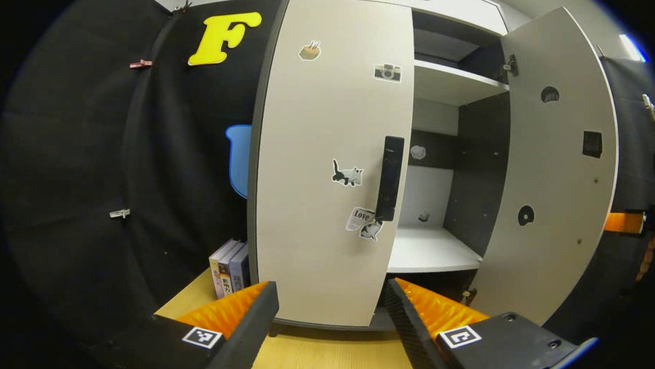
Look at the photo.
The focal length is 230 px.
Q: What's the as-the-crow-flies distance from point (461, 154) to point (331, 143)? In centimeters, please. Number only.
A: 44.9
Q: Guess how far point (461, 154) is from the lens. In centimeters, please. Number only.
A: 58.5
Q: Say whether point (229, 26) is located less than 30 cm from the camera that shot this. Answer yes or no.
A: no
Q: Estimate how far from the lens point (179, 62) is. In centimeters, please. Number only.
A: 66.5
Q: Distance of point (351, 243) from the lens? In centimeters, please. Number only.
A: 39.6
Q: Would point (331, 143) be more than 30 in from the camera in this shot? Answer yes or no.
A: no
